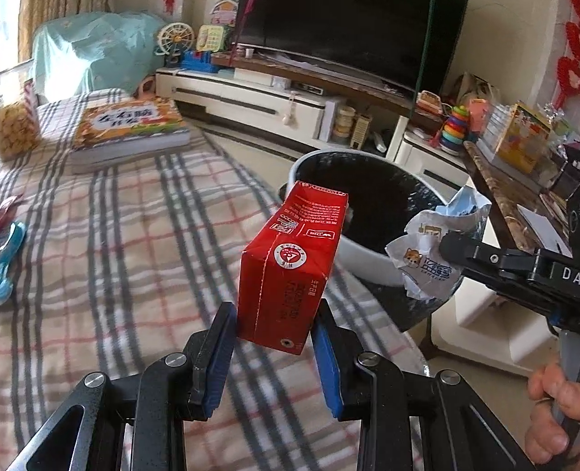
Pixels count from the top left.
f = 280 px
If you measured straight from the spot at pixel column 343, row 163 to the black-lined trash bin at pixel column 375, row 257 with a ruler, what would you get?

Approx. 18.3 centimetres.

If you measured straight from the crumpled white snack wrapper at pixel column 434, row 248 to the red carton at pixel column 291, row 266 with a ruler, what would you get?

Approx. 11.6 centimetres.

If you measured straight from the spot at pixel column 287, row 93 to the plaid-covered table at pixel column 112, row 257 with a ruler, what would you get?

Approx. 133.5 centimetres.

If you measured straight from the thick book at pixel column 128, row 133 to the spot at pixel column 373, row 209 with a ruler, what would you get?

Approx. 34.4 centimetres.

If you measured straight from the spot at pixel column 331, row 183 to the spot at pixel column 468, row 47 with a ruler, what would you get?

Approx. 147.7 centimetres.

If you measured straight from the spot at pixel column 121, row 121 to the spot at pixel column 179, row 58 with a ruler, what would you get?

Approx. 159.4 centimetres.

